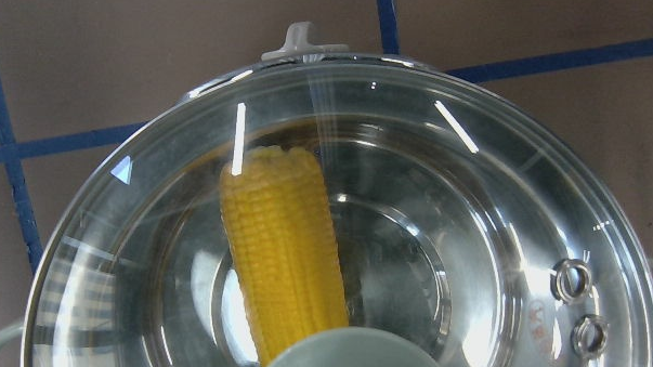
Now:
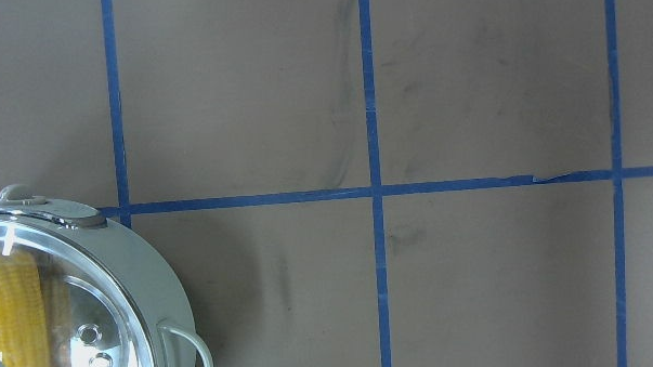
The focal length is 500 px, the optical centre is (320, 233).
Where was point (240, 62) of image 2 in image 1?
out of view
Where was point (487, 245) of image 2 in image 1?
out of view
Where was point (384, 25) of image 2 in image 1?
out of view
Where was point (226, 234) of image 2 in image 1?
[556, 114]
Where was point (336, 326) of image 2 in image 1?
out of view
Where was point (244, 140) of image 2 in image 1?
out of view
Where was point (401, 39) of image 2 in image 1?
out of view
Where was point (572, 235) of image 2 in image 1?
out of view
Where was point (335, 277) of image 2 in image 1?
out of view
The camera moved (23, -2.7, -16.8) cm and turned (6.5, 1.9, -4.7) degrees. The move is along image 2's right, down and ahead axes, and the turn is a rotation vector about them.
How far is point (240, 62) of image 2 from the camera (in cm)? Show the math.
Match in image 1: out of view, so can't triangulate
Estimated depth ≈ 47.4 cm
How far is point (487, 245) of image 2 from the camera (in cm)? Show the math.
Match in image 1: out of view, so can't triangulate
Estimated depth ≈ 49.1 cm
